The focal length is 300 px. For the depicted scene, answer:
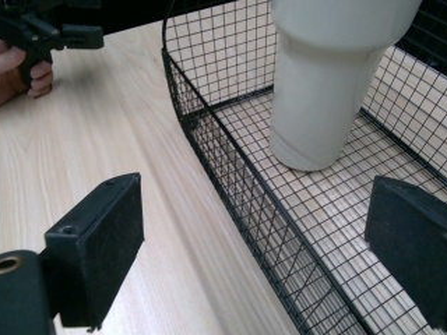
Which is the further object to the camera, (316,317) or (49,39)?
(49,39)

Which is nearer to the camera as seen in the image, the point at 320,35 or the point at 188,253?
the point at 320,35

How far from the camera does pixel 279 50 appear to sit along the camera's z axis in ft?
0.781

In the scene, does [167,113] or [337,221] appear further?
[167,113]

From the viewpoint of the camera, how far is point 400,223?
82 mm

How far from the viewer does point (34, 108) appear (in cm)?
40.3

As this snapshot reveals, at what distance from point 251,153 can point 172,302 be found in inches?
6.71

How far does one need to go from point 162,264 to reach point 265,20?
459 millimetres

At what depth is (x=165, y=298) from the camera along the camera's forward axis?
0.810 ft

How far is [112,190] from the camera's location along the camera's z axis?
8.3 centimetres

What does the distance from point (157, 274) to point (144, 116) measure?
0.673 ft

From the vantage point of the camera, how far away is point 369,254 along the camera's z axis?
262mm

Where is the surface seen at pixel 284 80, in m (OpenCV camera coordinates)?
(0.050, -0.072, 0.248)

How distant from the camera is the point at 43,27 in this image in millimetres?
314

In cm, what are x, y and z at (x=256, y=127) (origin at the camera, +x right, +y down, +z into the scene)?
(4.0, -4.8, 36.5)

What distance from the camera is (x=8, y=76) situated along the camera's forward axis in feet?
1.294

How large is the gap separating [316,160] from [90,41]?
28.0 centimetres
